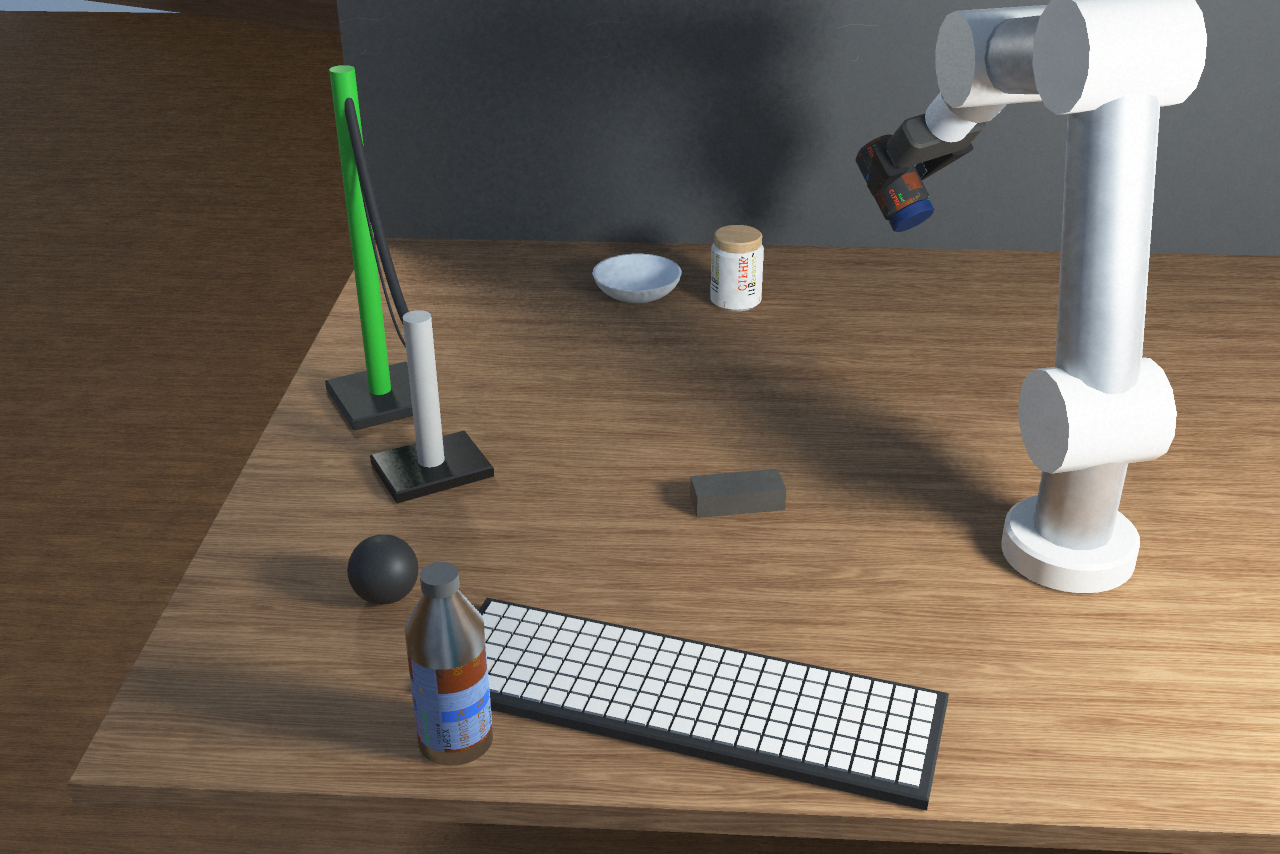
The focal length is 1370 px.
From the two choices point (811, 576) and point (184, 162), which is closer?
point (811, 576)

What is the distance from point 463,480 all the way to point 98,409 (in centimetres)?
181.6

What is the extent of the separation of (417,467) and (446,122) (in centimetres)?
66.8

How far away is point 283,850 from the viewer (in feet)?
6.38

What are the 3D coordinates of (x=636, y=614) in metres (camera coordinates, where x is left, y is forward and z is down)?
(0.003, 1.294, 0.178)

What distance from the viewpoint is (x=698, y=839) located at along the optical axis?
1958 mm

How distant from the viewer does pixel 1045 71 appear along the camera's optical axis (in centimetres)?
119.3

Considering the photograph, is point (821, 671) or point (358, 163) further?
point (358, 163)

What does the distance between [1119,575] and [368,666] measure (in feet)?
2.34

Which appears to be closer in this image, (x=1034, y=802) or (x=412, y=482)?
(x=1034, y=802)

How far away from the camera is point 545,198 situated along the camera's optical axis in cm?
200.2

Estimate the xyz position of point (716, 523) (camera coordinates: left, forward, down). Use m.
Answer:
(-0.079, 1.420, 0.100)

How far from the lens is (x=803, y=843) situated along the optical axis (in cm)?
195.1

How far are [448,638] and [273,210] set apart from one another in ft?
10.25

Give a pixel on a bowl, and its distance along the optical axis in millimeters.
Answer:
[637,277], 1910 millimeters

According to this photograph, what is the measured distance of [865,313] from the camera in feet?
6.00

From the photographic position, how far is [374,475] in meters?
1.50

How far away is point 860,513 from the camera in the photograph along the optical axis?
4.705 feet

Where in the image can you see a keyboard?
[715,702]
